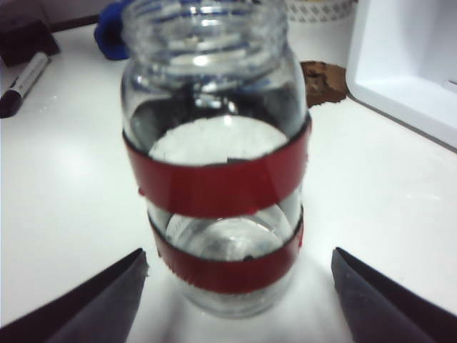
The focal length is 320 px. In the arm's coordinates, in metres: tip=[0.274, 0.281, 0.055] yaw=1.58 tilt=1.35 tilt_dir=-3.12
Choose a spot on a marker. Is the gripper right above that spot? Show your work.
Marker: at (11, 99)
Going straight down, the gripper lands: below the picture
Gap right in the picture ≈ -0.210 m
Gap up in the picture ≈ 0.224 m
Picture right, in the arm's axes = (cos(yaw), sin(yaw)) = (cos(1.58), sin(1.58)) = (-0.009, 1.000)
Picture up, in the arm's axes = (-sin(yaw), cos(yaw)) = (-1.000, -0.009)
Move = gap right × picture right + gap up × picture up = -0.210 × (-0.009, 1.000) + 0.224 × (-1.000, -0.009) = (-0.222, -0.212) m
Goal = tip + move = (0.274, 0.281) + (-0.222, -0.212) = (0.052, 0.069) m
Length of the move = √((-0.222)² + (-0.212)²) = 0.307 m
Lined up (within 0.02 m)? 0.307 ≥ 0.02, so no
